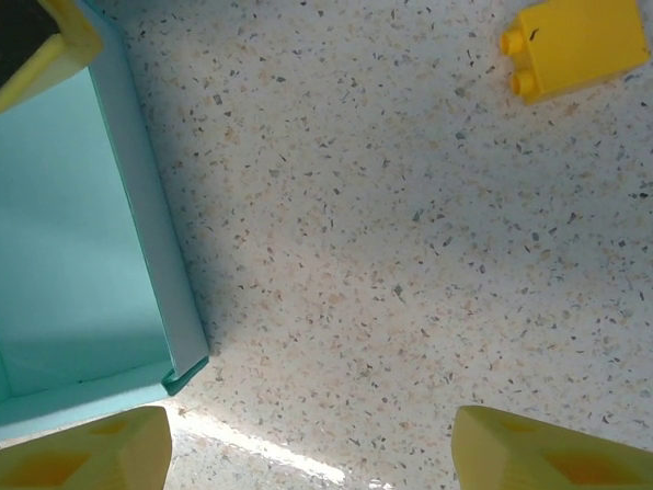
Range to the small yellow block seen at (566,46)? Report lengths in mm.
153
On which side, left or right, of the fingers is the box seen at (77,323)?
left
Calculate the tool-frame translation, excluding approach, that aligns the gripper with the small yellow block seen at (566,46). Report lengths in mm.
right by 93 / up by 76
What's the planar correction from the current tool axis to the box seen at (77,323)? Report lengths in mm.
left by 106 / down by 38
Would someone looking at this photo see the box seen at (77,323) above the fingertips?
yes
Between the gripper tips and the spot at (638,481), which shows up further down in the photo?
the spot at (638,481)
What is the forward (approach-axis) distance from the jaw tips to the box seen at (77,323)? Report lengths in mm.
95
